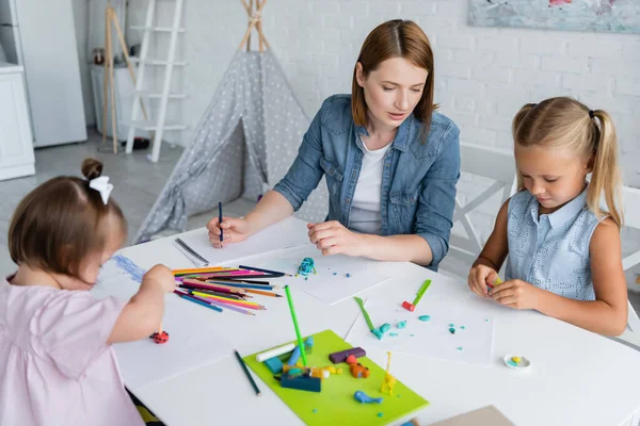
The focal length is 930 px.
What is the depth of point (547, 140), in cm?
153.6
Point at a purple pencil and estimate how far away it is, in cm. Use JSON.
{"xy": [222, 305], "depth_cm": 149.4}
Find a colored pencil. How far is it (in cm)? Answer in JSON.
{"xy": [225, 276], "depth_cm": 158.2}
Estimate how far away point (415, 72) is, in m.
1.70
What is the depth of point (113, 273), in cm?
160.5
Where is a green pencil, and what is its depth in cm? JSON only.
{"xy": [296, 325], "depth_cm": 137.9}
